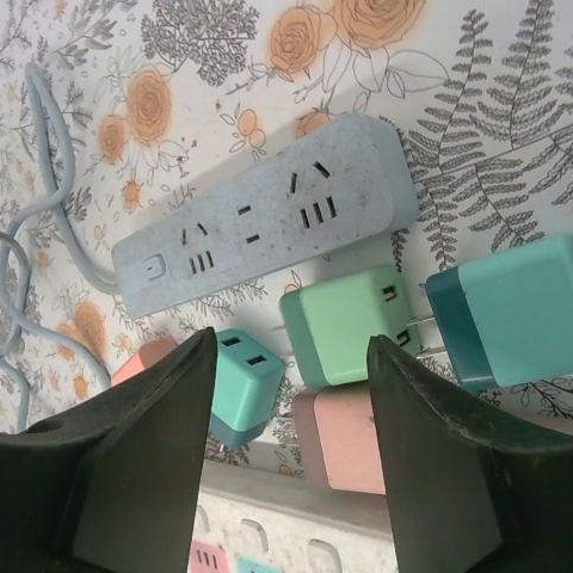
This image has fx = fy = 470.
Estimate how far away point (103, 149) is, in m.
0.301
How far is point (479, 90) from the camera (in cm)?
16.1
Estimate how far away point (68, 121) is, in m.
0.321
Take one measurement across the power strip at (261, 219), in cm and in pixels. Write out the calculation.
True size ≈ 4.2 cm
Edge pixels: (245, 172), (278, 268)
Size in pixels = √((278 - 245)² + (268 - 172)²) = 102 px
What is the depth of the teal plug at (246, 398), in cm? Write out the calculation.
True size ≈ 5.3 cm
Edge pixels: (243, 445), (251, 338)
Size in pixels = √((251 - 243)² + (445 - 338)²) = 107 px
Distance from the camera = focal length · true size / size in pixels = 470 · 5.3 / 107 = 23.3 cm
